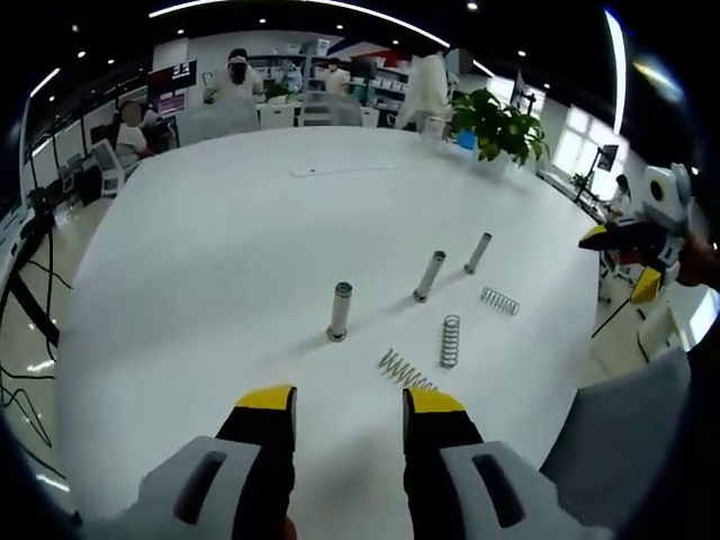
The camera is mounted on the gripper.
I want to know how far the pins at (428, 275) is from the camera. Give it in centimeters.
21.9
Tell me how far into the scene point (412, 244) sits, measured from the camera. Give it in centimeters.
31.3
I'd like to know which is nearer the camera: point (533, 169) or point (443, 291).
point (443, 291)
How far do you reckon point (487, 423) is from the pins at (428, 275) in centimeters?
14.9
Determine the distance from point (412, 244) to point (217, 161). Give it in centimeters.
54.5
What's the depth of point (487, 423) in this frame in centimeters?
15.1
How far from the camera would you say point (344, 377) is in centimeters?
17.5
